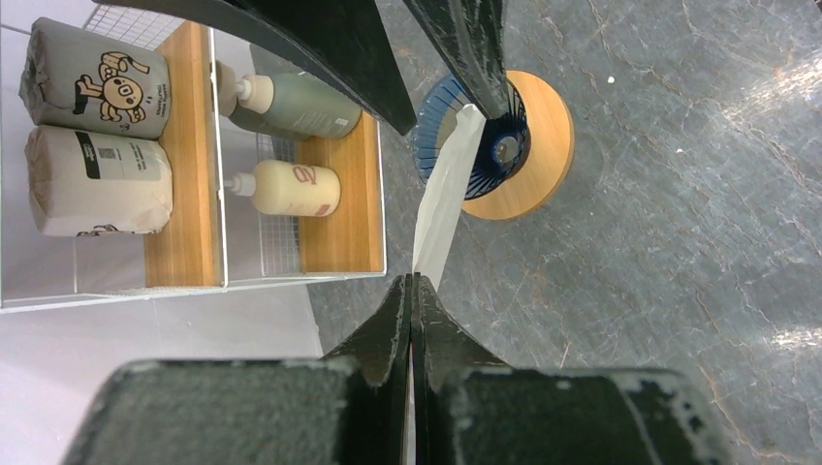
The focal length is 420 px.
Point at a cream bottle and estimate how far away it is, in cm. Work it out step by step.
Location: (291, 189)
Edge pixels: (232, 181), (340, 198)
Size in the image = √((340 - 232)² + (198 - 181)²) = 109 px
Real size ≈ 15.8 cm
Depth = focal length · real size / size in the image = 420 · 15.8 / 109 = 60.9 cm
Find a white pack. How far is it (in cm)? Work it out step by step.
Location: (92, 184)
Edge pixels: (99, 134), (99, 233)
Size in the image = 233 - 134 = 99 px
Real size ≈ 10.6 cm
Depth = focal length · real size / size in the image = 420 · 10.6 / 99 = 45.0 cm
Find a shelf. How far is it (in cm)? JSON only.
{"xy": [181, 145], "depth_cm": 46.1}
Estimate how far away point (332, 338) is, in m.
0.686
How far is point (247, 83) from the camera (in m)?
0.510
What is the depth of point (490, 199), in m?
0.343
